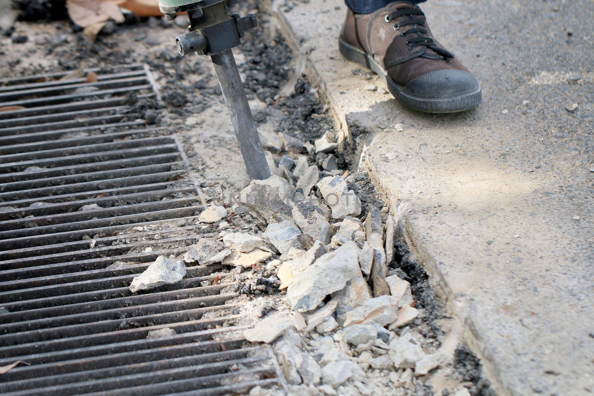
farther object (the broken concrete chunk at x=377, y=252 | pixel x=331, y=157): Pixel x=331, y=157.
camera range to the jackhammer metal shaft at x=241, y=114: 1007 mm.
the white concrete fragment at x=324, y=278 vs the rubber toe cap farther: The rubber toe cap.
